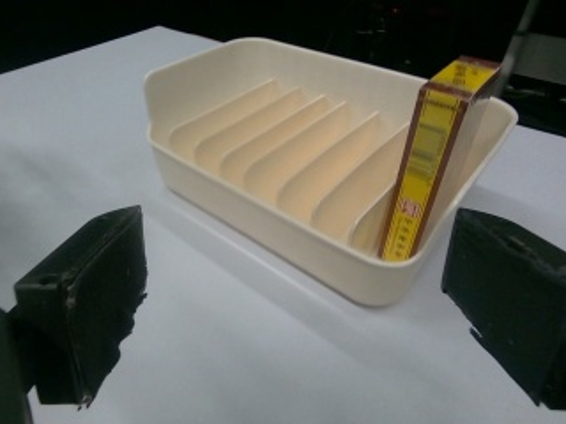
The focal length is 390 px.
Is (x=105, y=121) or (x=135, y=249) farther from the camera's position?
(x=105, y=121)

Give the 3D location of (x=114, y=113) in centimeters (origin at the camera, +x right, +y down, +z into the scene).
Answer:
(-19.5, -11.3, 43.0)

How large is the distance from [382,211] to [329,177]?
2.01 inches

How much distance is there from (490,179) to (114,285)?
35.3 centimetres

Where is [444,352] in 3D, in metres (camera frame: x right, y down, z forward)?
(0.091, 0.079, 0.223)

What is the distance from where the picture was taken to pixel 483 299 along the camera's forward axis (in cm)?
8.5

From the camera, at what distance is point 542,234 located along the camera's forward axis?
0.298 m

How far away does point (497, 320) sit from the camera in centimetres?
8.1

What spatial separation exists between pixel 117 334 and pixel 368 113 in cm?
27.7

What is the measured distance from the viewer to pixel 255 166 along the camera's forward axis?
252 millimetres

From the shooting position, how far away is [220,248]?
10.91 inches

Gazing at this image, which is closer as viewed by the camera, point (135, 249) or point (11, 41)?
point (135, 249)

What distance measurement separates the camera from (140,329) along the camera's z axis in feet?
0.739

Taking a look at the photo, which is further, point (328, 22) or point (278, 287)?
point (328, 22)

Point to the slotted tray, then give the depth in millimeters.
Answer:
(253, 212), 251 millimeters

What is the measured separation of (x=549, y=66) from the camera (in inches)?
59.19

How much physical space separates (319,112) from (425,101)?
141mm

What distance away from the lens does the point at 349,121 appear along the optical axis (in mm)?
322
